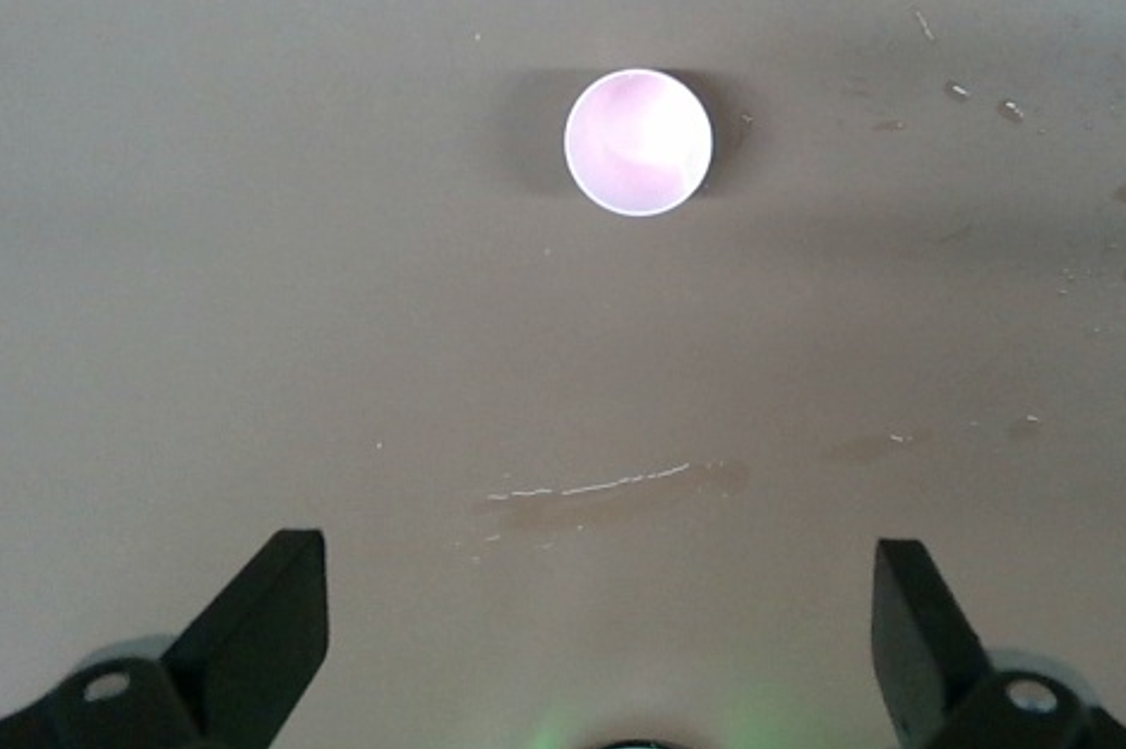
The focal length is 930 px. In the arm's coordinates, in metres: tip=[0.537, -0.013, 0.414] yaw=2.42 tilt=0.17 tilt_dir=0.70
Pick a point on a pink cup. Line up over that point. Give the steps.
Pink cup: pixel (639, 130)
Going straight down, the gripper lands at: (658, 175)
Gap right in the picture ≈ -0.011 m
Gap up in the picture ≈ 0.021 m
Picture right, in the arm's axes = (cos(yaw), sin(yaw)) = (cos(2.42), sin(2.42)) = (-0.751, 0.661)
Picture up, in the arm's axes = (-sin(yaw), cos(yaw)) = (-0.661, -0.751)
Move = gap right × picture right + gap up × picture up = -0.011 × (-0.751, 0.661) + 0.021 × (-0.661, -0.751) = (-0.006, -0.023) m
Goal = tip + move = (0.537, -0.013) + (-0.006, -0.023) = (0.531, -0.036) m
Distance to move = √((-0.006)² + (-0.023)²) = 0.024 m
Lined up to begin with (within 0.02 m)? 0.024 ≥ 0.02, so no
